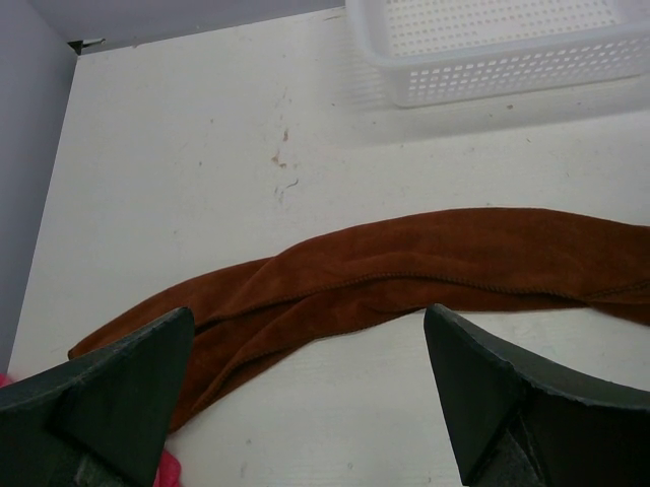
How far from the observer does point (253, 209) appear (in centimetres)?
43.8

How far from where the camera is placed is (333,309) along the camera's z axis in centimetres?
37.1

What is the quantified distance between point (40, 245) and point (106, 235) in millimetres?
87

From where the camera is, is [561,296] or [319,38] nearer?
[561,296]

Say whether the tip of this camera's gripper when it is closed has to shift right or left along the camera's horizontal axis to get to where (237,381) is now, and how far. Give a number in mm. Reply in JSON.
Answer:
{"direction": "left", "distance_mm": 80}

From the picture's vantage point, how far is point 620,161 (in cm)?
39.5

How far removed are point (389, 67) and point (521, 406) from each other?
1.103 ft

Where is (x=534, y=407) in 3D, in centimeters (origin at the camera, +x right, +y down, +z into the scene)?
(3.8, 3.0, 7.3)

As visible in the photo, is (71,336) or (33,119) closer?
(71,336)

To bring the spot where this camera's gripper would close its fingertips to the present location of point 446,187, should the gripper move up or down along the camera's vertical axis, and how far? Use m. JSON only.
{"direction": "up", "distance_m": 0.087}

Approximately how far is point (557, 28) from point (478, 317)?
1.188 feet

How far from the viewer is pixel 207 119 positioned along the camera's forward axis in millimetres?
495

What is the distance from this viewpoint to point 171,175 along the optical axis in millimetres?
472

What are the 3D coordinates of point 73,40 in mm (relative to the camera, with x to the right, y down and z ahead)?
(-397, -318, 601)

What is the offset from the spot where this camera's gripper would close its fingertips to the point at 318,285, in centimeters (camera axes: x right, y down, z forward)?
(-0.4, 1.2, 22.9)

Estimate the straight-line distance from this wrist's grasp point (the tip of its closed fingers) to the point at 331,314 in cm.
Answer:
22.6

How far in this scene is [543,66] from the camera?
384 millimetres

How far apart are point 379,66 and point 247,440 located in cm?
35.7

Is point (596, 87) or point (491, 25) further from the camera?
point (491, 25)

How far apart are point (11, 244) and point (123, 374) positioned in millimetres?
505

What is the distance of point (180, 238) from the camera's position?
43.8 cm

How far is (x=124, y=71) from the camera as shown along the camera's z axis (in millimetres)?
552

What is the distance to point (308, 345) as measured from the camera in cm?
37.5

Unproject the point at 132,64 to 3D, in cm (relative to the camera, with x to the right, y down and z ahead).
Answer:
(-28.2, -25.8, 55.4)

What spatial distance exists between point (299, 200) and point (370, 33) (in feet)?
0.59

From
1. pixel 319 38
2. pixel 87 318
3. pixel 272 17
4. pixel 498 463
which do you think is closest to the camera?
pixel 498 463

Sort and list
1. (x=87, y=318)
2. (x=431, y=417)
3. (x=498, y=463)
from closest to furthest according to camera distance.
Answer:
(x=498, y=463) → (x=431, y=417) → (x=87, y=318)
